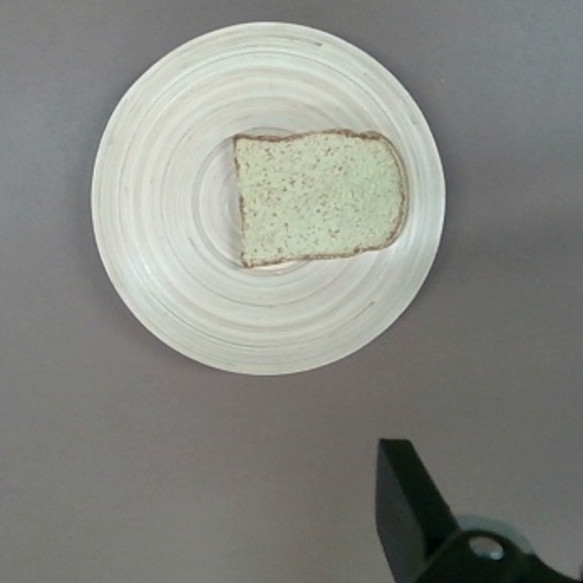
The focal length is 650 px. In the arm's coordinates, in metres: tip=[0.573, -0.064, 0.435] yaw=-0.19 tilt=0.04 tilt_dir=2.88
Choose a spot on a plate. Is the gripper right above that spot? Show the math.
Plate: pixel (248, 77)
Where the gripper would land: (234, 259)
Error right in the picture ≈ 0.016 m
Error up in the picture ≈ 0.160 m
Picture right, in the arm's axes = (cos(yaw), sin(yaw)) = (cos(-0.19), sin(-0.19)) = (0.982, -0.189)
Picture up, in the arm's axes = (-sin(yaw), cos(yaw)) = (0.189, 0.982)
Move = error right · picture right + error up · picture up = 0.016 · (0.982, -0.189) + 0.160 · (0.189, 0.982) = (0.046, 0.154) m
Target = tip + move = (0.573, -0.064) + (0.046, 0.154) = (0.619, 0.090) m
Length of the move = √(0.046² + 0.154²) = 0.161 m
Lined up (within 0.02 m)? 0.161 ≥ 0.02, so no
